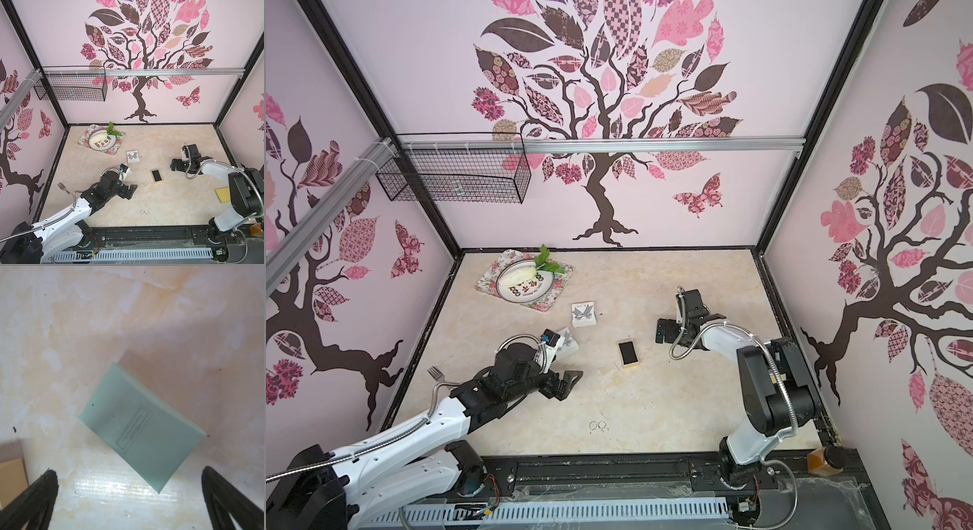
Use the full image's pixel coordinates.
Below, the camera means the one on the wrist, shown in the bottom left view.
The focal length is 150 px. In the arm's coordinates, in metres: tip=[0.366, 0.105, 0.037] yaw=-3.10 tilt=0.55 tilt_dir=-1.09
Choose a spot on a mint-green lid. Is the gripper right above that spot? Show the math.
Mint-green lid: pixel (140, 430)
Spot straight below the gripper: (139, 460)
Error right in the image ≈ 0.002 m
Error up in the image ≈ 0.022 m
Image right, in the arm's axes = (cos(yaw), sin(yaw)) = (cos(-3.10), sin(-3.10)) = (-0.999, -0.042)
Image up, in the arm's axes = (-sin(yaw), cos(yaw)) = (0.042, -0.999)
Move = error right × image right + error up × image up = 0.002 × (-0.999, -0.042) + 0.022 × (0.042, -0.999) = (-0.001, -0.022) m
Goal = tip + move = (0.366, 0.105) + (-0.001, -0.022) = (0.365, 0.083) m
Distance to move = √((-0.001)² + (-0.022)²) = 0.022 m
Lined up (within 0.02 m)? 0.022 ≥ 0.02, so no
